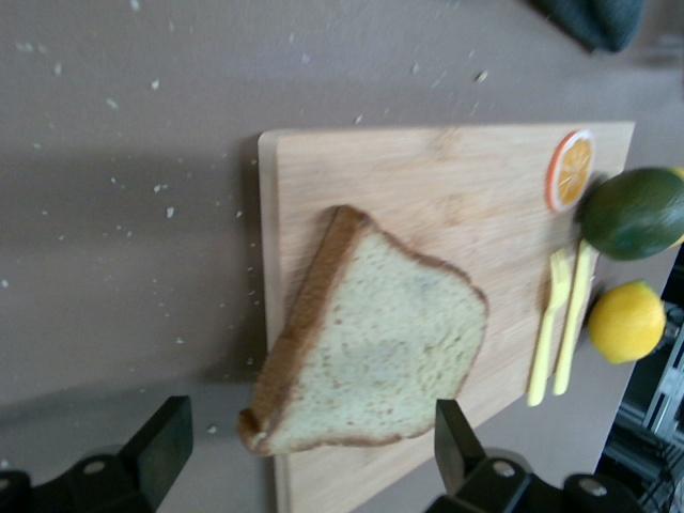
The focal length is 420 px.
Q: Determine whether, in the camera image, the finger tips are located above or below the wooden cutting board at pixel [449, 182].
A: below
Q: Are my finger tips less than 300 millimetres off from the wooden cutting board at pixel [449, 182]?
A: yep
